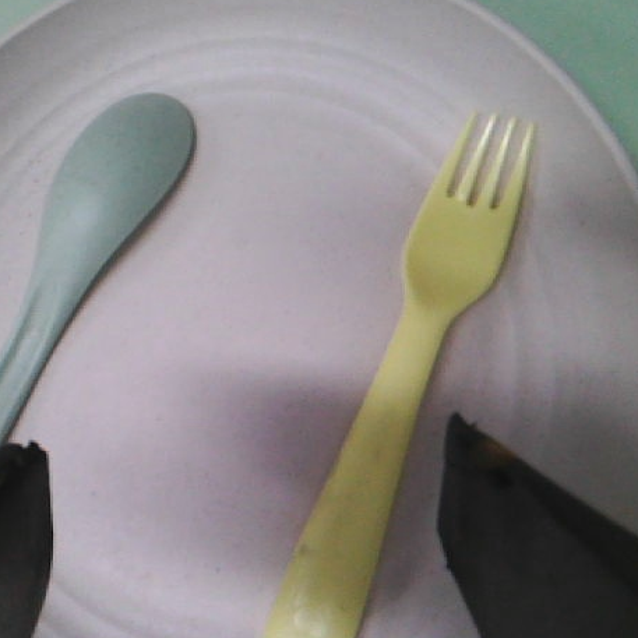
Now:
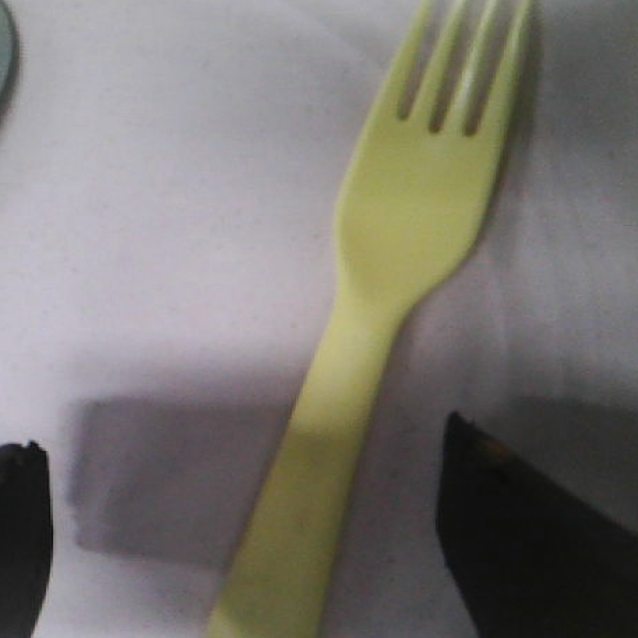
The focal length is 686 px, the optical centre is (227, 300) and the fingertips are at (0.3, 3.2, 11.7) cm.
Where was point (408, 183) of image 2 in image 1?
[452, 237]
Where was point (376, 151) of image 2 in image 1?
[432, 215]
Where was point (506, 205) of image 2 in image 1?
[517, 257]
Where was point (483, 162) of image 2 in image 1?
[502, 226]
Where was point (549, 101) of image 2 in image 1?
[545, 192]
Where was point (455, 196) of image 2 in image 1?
[484, 246]
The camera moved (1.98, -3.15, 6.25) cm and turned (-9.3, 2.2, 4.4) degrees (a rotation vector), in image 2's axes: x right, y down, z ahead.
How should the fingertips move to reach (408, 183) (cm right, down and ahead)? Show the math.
In image 1: (452, 237)
Lens distortion: small
Corrected for the turn = (452, 237) rotated by (9.3, -2.2, -4.4) degrees = (420, 107)
Disparity in y = 107 - 183 = -76 px
Pixels from centre = 107 - 300 = -193 px
Depth = (focal length * move down - pixels from centre * move ahead) / disparity = (686 * (-3.15) - (-193) * 6.25) / (-76) = (-2160.9 - (-1206.25)) / (-76) = -954.65 / (-76) = 12.6 cm
Right of the camera = (x - centre x) * depth / focal length = (408 - 227) * 12.6 / 686 = 3.3 cm
Down from the camera = (y - centre y) * depth / focal length = (183 - 300) * 12.6 / 686 = -2.1 cm
From the fingertips = (right, down, depth) - fingertips = (3.3, -2.1, 12.6) - (0.3, 3.2, 11.7) = (3.0, -5.3, 0.9) cm
Between the fingers? no
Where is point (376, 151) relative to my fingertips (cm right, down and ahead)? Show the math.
In image 1: (432, 215)
Lens distortion: small
Corrected for the turn = (432, 215) rotated by (9.3, -2.2, -4.4) degrees = (399, 85)
Disparity in y = 85 - 151 = -66 px
Pixels from centre = 85 - 300 = -215 px
Depth = (focal length * move down - pixels from centre * move ahead) / disparity = (686 * (-3.15) - (-215) * 6.25) / (-66) = (-2160.9 - (-1343.75)) / (-66) = -817.15 / (-66) = 12.4 cm
Right of the camera = (x - centre x) * depth / focal length = (376 - 227) * 12.4 / 686 = 2.7 cm
Down from the camera = (y - centre y) * depth / focal length = (151 - 300) * 12.4 / 686 = -2.7 cm
From the fingertips = (right, down, depth) - fingertips = (2.7, -2.7, 12.4) - (0.3, 3.2, 11.7) = (2.4, -5.9, 0.7) cm
Between the fingers? no
